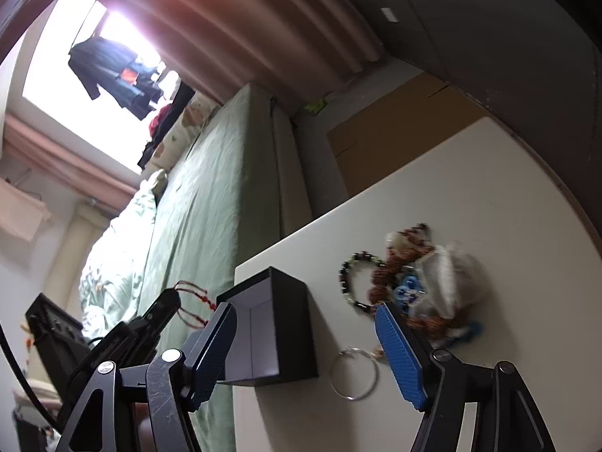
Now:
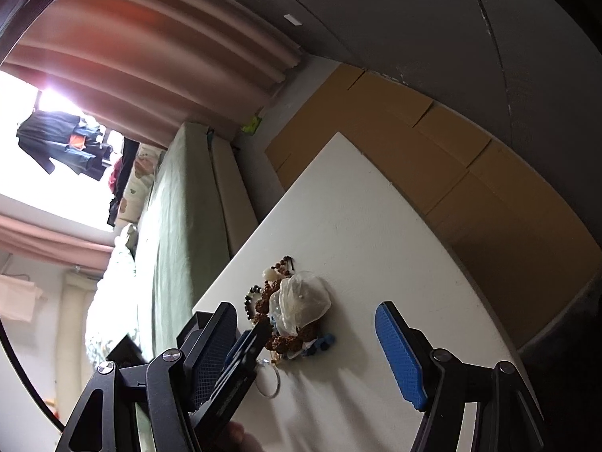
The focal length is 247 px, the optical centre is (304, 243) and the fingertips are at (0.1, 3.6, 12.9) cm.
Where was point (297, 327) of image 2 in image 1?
[455, 308]
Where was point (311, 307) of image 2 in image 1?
[469, 287]
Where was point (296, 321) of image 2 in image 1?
[455, 300]
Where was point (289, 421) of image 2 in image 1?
[378, 431]
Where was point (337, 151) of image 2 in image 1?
[485, 135]
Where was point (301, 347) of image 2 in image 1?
[445, 334]
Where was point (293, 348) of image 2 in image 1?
[435, 335]
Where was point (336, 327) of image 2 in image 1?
[484, 316]
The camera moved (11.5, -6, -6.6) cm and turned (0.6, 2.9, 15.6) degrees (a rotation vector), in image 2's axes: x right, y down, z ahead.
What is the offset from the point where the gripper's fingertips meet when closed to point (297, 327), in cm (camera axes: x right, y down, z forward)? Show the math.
Match in image 1: (455, 308)
Lens distortion: too large to triangulate
Estimated depth ~ 22.0 cm
Right of the camera ~ -0.6 cm
Down from the camera ~ 7.8 cm
Offset = (right, down, depth) - fingertips = (-0.6, 7.8, 22.0) - (0.1, 3.6, 12.9) = (-0.7, 4.2, 9.1) cm
Between the fingers? no
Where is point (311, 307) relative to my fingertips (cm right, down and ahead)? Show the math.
Match in image 1: (469, 287)
Lens distortion: too large to triangulate
Estimated depth ~ 22.4 cm
Right of the camera = (x - centre x) * depth / focal length = (311 - 304) * 22.4 / 247 = 0.6 cm
Down from the camera = (y - centre y) * depth / focal length = (307 - 243) * 22.4 / 247 = 5.8 cm
Offset = (right, down, depth) - fingertips = (0.6, 5.8, 22.4) - (0.1, 3.6, 12.9) = (0.5, 2.2, 9.5) cm
Between the fingers? no
